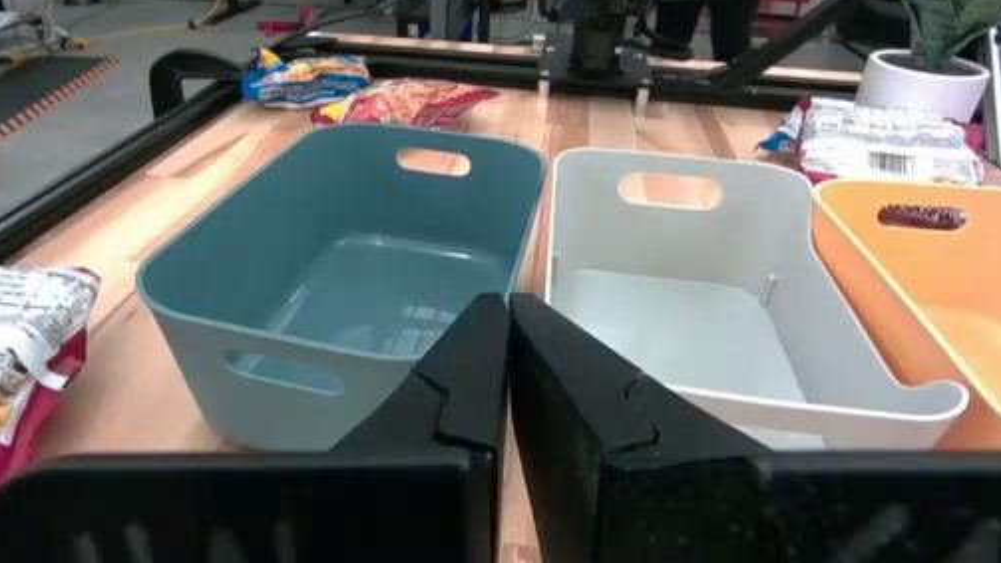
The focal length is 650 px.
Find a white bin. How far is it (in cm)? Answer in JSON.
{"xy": [699, 287], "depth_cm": 39.9}
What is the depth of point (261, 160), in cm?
54.7
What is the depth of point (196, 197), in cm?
48.5
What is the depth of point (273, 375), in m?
0.25
